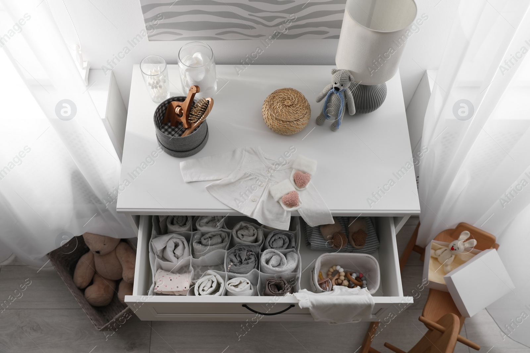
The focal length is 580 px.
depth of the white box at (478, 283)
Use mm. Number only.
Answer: 1735
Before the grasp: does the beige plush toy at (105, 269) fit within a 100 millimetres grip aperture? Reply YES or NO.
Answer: NO
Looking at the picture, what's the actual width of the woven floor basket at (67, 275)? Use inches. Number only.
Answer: 12.8
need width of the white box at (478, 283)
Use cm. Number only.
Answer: 18.3
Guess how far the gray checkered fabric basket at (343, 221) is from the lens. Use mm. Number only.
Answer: 1786
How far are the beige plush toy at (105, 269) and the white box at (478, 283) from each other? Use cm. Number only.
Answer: 118.2
